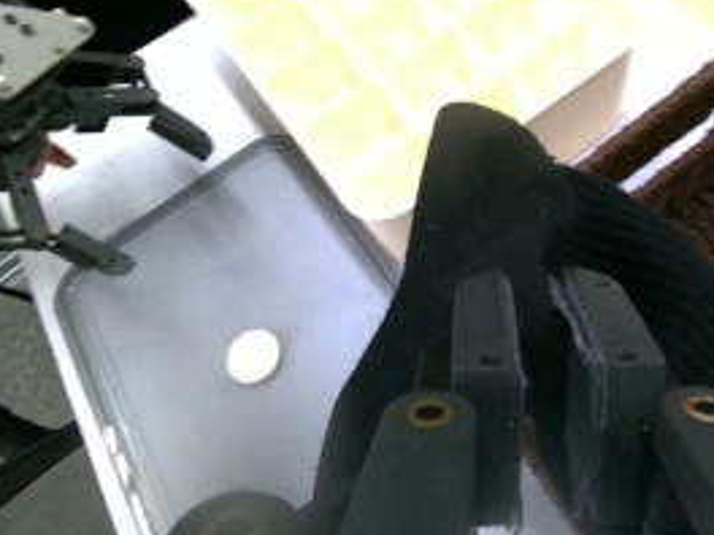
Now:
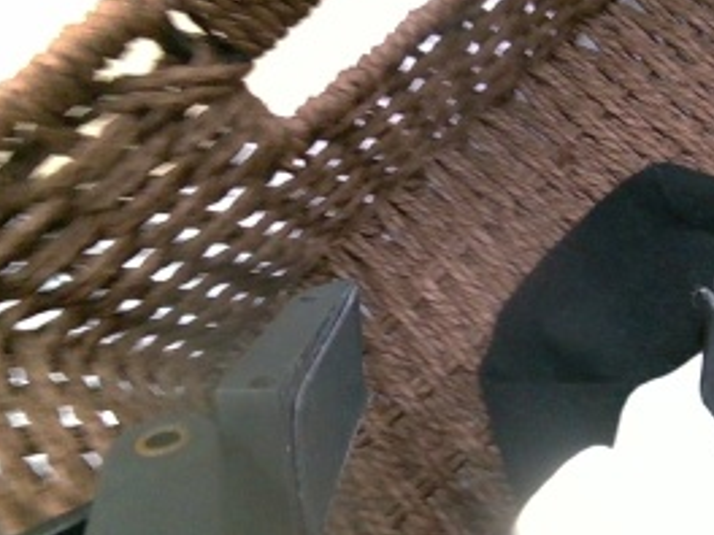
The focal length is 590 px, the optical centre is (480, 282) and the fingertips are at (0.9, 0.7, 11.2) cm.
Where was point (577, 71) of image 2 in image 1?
out of view
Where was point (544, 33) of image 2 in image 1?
[708, 173]
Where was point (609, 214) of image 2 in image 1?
out of view
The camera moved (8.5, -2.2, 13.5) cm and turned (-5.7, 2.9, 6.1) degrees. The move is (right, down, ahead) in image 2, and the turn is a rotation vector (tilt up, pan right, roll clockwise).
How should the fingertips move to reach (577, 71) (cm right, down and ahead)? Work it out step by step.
In image 1: out of view, so can't triangulate
Estimated depth ≈ 21.6 cm
Right of the camera = (x - centre x) * depth / focal length = (577 - 480) * 21.6 / 590 = 3.6 cm
Down from the camera = (y - centre y) * depth / focal length = (71 - 282) * 21.6 / 590 = -7.7 cm
From the fingertips = (right, down, depth) - fingertips = (3.6, -7.7, 21.6) - (0.9, 0.7, 11.2) = (2.7, -8.4, 10.4) cm
Between the fingers? no
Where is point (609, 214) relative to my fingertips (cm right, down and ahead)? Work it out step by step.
In image 1: out of view, so can't triangulate
Estimated depth ≈ 19.5 cm
Right of the camera = (x - centre x) * depth / focal length = (609 - 480) * 19.5 / 590 = 4.3 cm
Down from the camera = (y - centre y) * depth / focal length = (214 - 282) * 19.5 / 590 = -2.2 cm
From the fingertips = (right, down, depth) - fingertips = (4.3, -2.2, 19.5) - (0.9, 0.7, 11.2) = (3.4, -2.9, 8.3) cm
Between the fingers? no
